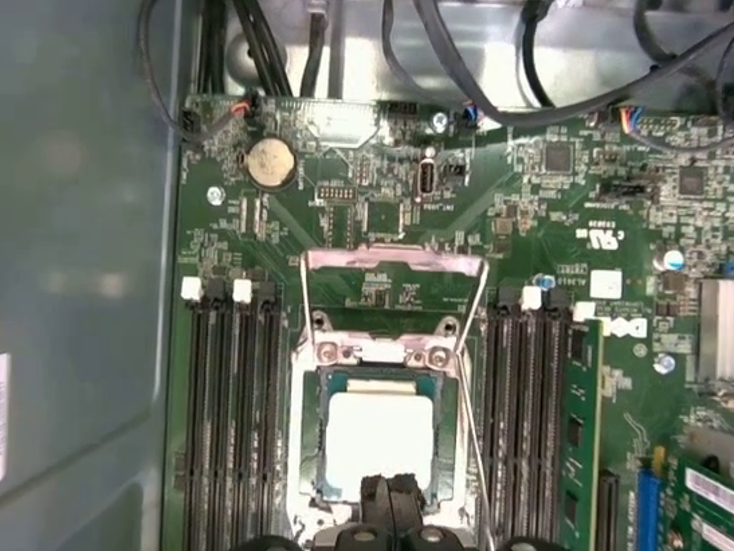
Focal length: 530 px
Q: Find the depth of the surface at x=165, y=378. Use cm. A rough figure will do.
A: It's about 22 centimeters away.
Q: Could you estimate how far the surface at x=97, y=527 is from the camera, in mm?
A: Somewhere near 173 millimeters.
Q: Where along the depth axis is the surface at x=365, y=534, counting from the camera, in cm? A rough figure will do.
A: Roughly 11 centimeters.
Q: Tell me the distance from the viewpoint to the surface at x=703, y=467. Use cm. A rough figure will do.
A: It's roughly 19 centimeters from the lens.
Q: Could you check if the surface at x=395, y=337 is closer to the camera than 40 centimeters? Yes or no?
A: yes
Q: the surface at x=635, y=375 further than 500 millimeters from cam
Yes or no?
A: no
